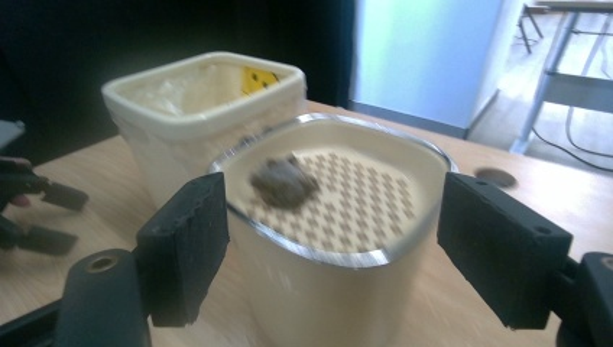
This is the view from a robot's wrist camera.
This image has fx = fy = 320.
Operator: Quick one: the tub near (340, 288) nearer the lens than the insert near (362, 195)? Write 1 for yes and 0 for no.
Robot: 1
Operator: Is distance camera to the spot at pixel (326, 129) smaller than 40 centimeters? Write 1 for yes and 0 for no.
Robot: 1
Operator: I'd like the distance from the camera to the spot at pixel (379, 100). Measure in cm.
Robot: ~200.2 centimeters
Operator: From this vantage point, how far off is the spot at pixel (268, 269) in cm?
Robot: ~17.5 centimeters
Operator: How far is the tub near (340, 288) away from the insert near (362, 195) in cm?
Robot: ~8.0 centimeters
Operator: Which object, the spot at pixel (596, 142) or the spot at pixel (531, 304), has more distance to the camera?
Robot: The spot at pixel (596, 142)
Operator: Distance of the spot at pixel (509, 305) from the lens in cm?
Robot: ~7.2 centimeters
